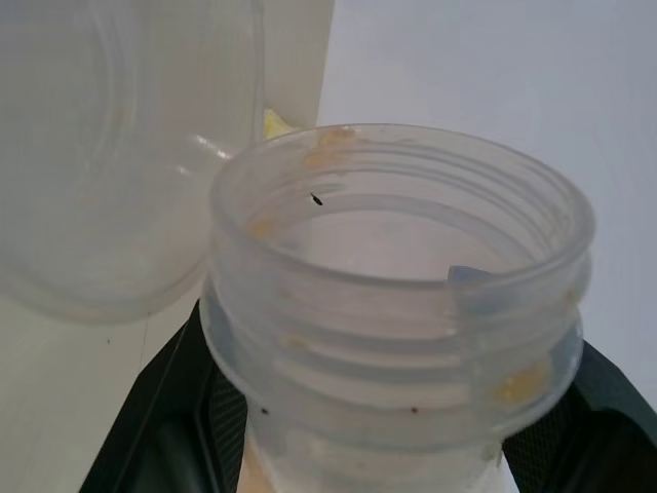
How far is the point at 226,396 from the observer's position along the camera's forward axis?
0.213ft

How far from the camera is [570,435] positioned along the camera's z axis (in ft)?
0.212

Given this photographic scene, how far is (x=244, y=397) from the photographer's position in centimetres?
6.8

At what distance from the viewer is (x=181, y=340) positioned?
0.069 meters

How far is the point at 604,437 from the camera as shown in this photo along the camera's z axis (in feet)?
0.202

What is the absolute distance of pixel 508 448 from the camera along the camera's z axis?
74 mm

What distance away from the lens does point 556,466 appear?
0.218ft

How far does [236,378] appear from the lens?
2.66 inches

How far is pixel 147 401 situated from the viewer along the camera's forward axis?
0.200 feet
